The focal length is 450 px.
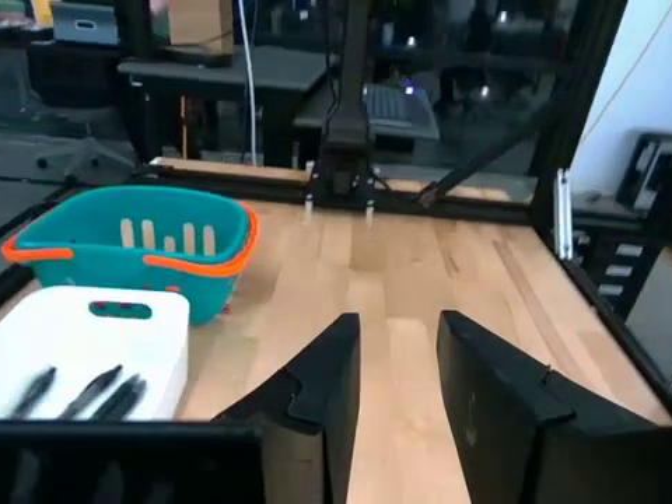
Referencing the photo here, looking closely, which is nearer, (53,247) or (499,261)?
(53,247)

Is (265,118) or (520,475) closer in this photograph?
(520,475)

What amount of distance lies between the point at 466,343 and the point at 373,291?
0.506m

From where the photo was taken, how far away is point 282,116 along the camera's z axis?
3.611ft

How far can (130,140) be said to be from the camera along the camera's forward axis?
3017 mm

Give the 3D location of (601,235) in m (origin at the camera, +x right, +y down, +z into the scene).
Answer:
(0.482, -0.029, 0.806)

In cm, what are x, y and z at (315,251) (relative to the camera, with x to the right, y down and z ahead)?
(-3.0, -0.1, 67.2)

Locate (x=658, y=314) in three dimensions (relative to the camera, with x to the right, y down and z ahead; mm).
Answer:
(1487, 287, 2027)

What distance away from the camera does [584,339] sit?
0.540 metres

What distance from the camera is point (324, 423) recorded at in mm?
61

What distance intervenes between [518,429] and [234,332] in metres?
0.466

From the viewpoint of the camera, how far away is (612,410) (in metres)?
0.065

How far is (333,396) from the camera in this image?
6.8 centimetres

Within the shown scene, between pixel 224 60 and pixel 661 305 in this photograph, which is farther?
pixel 661 305

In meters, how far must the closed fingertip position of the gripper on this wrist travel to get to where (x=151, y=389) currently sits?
0.376

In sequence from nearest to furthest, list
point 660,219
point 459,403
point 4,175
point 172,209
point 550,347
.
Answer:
point 459,403 → point 550,347 → point 172,209 → point 660,219 → point 4,175

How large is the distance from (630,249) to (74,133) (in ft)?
11.769

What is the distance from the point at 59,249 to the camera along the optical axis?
43.5 cm

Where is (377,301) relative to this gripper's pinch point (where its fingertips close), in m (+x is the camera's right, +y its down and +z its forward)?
(0.039, 0.043, 0.465)

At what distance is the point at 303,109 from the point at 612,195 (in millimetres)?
3158

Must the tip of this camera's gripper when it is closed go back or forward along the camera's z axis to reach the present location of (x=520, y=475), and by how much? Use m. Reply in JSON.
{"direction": "back", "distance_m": 0.050}

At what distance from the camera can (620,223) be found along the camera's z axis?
815 mm

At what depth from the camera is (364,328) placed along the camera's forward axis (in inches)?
20.73

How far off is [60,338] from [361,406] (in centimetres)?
29.0

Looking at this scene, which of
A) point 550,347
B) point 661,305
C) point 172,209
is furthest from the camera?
point 661,305

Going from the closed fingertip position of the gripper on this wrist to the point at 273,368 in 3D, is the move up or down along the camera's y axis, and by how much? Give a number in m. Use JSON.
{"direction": "down", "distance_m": 0.098}

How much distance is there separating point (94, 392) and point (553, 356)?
474 mm
